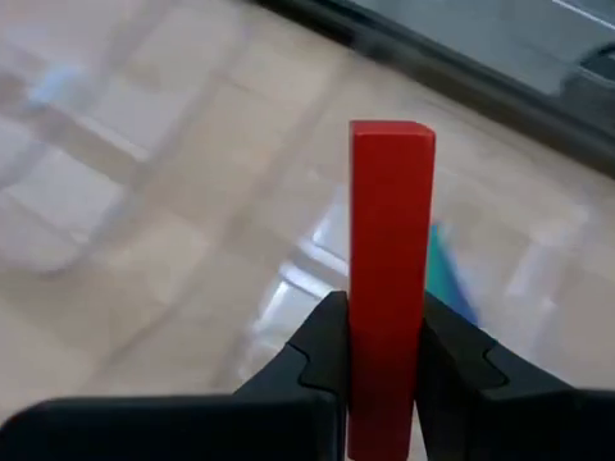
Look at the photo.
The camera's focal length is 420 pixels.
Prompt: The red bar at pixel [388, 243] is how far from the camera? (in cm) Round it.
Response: 8 centimeters.

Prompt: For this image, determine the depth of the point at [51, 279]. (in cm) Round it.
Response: 26 centimeters.

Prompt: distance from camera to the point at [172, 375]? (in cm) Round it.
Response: 24 centimeters.

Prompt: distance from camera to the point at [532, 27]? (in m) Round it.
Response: 0.27 meters.

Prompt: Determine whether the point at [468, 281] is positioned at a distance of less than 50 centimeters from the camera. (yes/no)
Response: Yes.

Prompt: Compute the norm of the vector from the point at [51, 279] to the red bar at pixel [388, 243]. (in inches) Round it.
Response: 10 inches.

